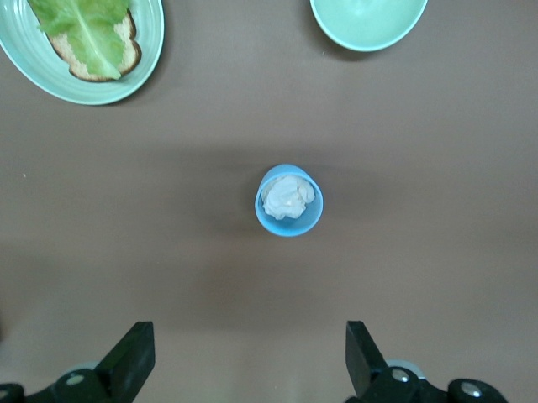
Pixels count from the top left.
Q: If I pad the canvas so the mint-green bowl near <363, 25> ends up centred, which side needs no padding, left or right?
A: Left.
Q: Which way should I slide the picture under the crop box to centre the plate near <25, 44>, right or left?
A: Right.
